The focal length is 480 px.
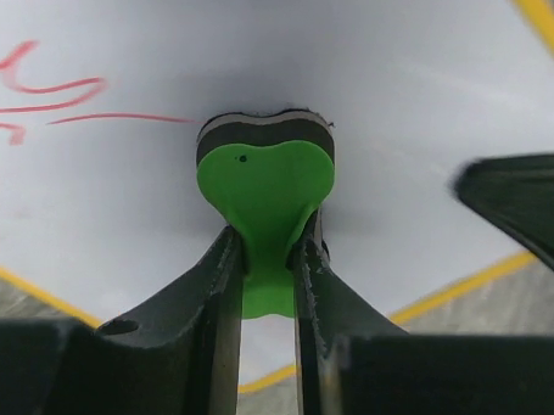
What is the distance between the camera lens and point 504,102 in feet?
0.40

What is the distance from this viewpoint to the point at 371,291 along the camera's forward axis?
0.589 ft

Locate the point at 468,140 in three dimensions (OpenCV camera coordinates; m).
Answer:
(0.055, -0.019, 0.133)

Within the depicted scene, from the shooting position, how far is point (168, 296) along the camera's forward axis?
0.09m

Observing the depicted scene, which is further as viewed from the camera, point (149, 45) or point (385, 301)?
point (385, 301)

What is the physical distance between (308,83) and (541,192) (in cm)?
7.3

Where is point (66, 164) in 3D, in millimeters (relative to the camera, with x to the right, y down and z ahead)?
(-75, -15, 171)

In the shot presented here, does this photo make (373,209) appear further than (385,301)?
No

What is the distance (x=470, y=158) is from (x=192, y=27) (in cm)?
8.7

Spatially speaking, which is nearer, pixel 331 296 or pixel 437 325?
pixel 331 296

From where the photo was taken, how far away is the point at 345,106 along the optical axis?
12.9cm

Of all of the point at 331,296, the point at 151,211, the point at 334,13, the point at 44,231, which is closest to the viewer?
the point at 331,296

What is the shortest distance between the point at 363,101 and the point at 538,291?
1.489ft

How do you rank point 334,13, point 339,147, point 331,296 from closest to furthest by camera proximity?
point 331,296
point 334,13
point 339,147

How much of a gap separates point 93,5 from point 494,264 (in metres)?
0.14

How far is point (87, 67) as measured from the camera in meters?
0.14

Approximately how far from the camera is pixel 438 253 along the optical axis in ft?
0.52

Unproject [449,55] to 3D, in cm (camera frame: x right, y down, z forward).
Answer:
(4.3, -3.8, 11.5)

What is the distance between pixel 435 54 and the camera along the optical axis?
0.380 feet

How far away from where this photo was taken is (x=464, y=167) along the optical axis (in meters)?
0.14

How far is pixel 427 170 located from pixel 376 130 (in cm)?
2.1

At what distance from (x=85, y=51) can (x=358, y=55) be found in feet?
0.25

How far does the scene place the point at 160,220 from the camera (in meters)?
0.17
